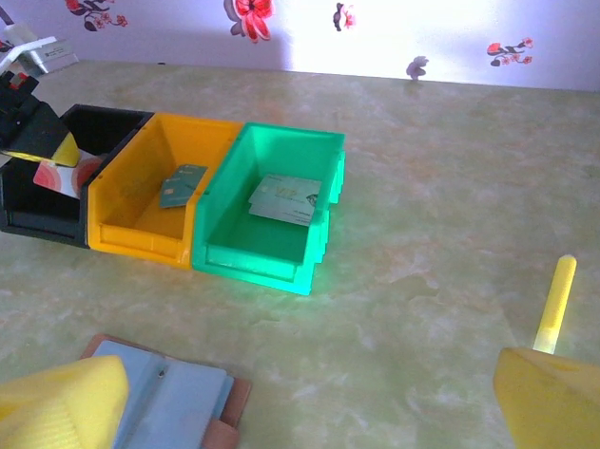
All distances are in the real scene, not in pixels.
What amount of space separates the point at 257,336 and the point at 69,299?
205 mm

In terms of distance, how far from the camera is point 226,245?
407mm

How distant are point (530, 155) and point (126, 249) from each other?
20.46 inches

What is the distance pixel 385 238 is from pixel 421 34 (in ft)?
1.23

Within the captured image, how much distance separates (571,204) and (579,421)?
0.47 metres

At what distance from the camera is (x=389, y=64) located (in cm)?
63.2

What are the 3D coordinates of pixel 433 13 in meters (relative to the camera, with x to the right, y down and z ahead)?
(0.204, -0.324, 0.562)

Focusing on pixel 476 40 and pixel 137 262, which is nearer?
pixel 137 262

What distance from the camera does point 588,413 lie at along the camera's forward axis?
0.06 m

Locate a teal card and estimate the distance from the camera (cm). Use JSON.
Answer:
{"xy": [182, 185], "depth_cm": 47.6}

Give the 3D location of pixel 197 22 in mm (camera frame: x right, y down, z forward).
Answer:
(-182, -358, 653)

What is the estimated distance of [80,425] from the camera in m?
0.08

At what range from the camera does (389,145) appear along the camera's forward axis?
525mm

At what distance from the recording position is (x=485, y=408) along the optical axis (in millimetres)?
297

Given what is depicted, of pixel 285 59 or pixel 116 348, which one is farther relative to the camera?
pixel 285 59

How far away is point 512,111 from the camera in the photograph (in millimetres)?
566

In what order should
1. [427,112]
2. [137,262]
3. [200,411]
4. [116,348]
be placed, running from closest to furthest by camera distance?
[200,411] < [116,348] < [137,262] < [427,112]

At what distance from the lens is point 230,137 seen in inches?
17.20

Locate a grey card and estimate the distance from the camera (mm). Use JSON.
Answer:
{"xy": [286, 198], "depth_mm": 446}
